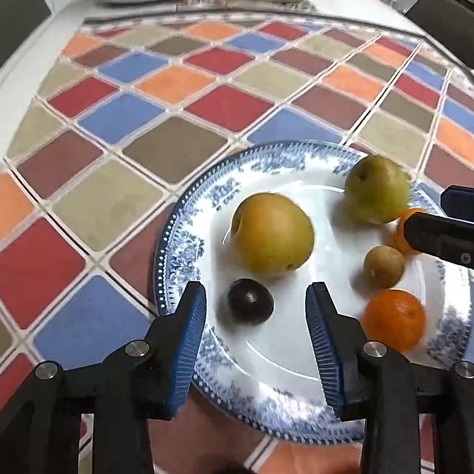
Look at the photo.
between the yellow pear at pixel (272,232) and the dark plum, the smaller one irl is the dark plum.
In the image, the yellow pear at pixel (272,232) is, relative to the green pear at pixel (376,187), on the left.
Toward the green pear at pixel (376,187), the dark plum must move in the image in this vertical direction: up.
